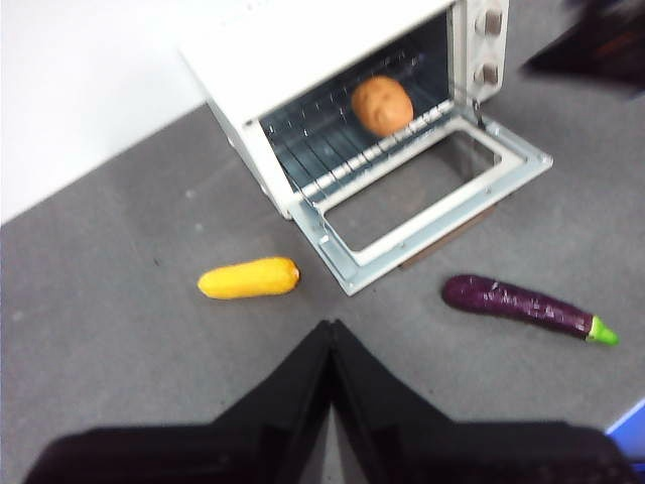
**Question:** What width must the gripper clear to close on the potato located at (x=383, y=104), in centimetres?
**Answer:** Around 6.7 cm

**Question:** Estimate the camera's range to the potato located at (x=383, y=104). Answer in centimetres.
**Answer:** Around 57.5 cm

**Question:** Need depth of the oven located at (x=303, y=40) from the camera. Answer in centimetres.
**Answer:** Around 50.5 cm

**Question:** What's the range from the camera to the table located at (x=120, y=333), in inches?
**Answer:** Around 23.9 in

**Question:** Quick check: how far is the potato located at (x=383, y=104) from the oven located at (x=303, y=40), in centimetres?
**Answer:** Around 12.8 cm

